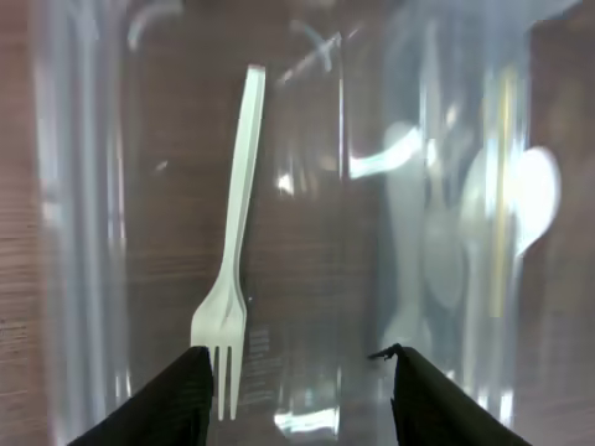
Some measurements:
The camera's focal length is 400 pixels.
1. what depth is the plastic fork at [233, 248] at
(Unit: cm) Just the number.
20.6
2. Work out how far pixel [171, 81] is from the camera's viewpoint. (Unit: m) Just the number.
0.190
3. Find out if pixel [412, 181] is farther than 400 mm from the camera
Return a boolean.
False
